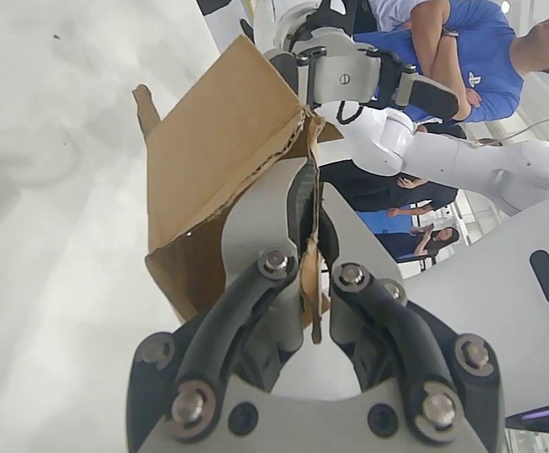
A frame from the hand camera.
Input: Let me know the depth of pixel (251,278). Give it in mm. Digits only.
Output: 88
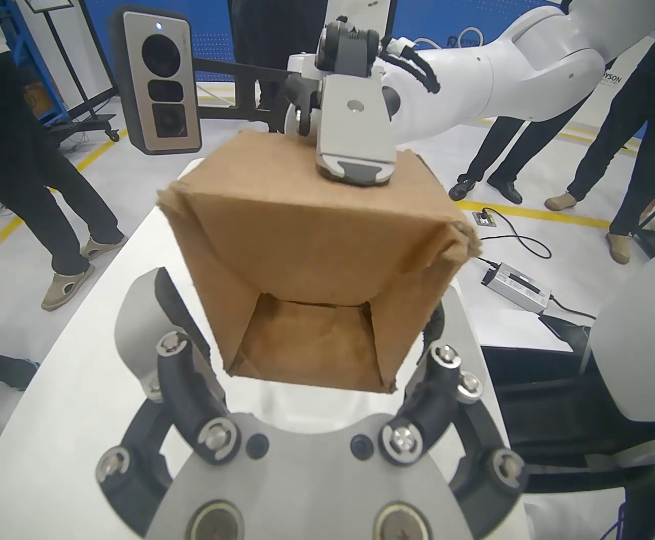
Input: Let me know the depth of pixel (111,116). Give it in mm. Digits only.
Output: 2270
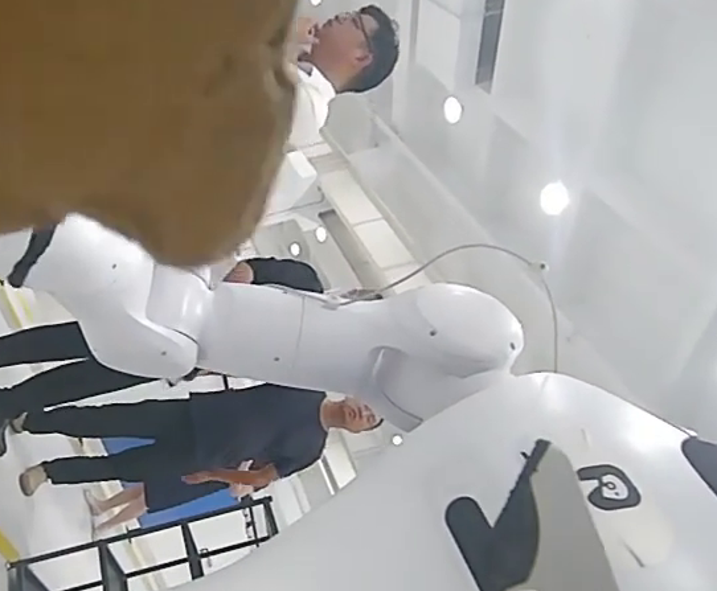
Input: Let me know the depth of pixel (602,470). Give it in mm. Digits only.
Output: 400
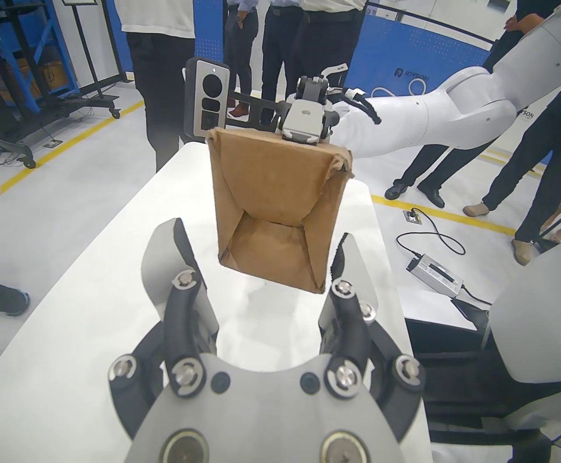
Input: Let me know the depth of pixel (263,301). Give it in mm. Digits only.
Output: 356
